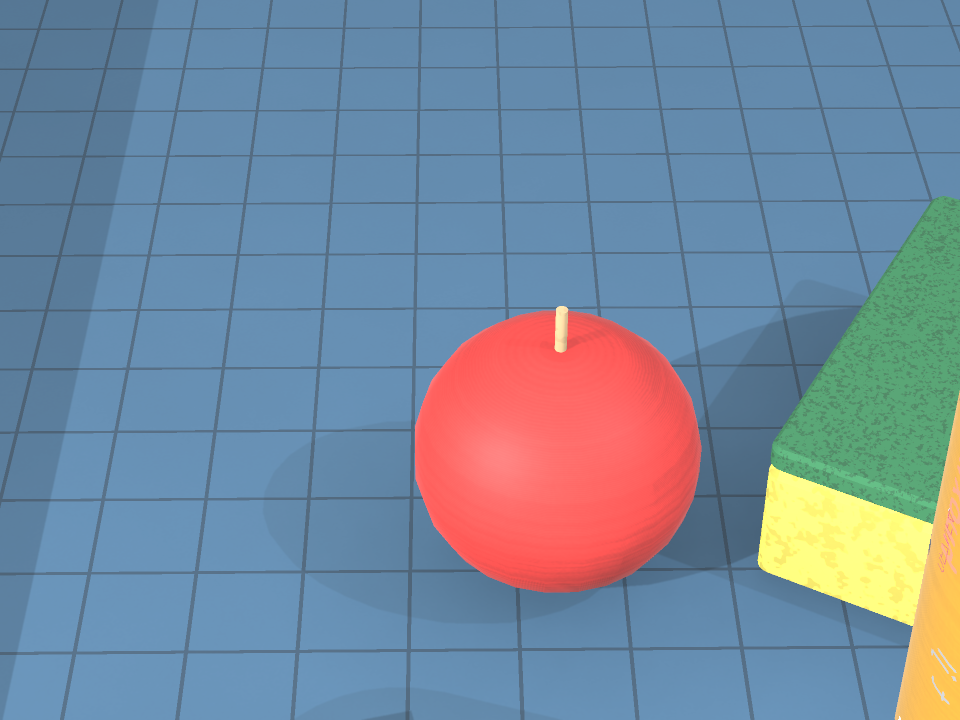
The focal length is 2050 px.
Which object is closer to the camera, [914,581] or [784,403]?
[914,581]

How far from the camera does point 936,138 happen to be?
58.8cm

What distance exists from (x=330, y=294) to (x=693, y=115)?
13.2 centimetres

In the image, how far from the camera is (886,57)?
622 mm

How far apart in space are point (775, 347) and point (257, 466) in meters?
0.134

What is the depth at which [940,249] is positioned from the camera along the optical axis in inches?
19.03

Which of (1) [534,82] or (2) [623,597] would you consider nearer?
(2) [623,597]

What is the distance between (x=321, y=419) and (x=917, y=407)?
14.2cm

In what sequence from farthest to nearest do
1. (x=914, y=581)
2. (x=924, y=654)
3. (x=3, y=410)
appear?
(x=3, y=410) → (x=914, y=581) → (x=924, y=654)

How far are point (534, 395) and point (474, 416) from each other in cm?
1.3

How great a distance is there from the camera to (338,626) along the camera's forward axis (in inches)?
17.31

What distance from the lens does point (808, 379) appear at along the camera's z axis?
50.4cm

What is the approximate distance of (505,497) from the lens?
414 mm

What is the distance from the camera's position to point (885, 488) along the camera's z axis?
420 mm

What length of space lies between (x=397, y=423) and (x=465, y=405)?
0.073 m

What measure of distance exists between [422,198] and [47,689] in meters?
0.193

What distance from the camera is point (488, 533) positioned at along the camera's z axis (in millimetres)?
420

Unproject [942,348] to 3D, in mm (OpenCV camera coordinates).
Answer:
(103, -3, 455)

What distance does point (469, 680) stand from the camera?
428 mm

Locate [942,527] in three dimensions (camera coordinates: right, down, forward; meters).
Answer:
(0.070, 0.025, 0.312)

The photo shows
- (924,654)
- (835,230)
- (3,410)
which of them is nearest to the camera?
(924,654)

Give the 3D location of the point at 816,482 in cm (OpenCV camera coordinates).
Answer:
(7.0, 2.6, 42.8)
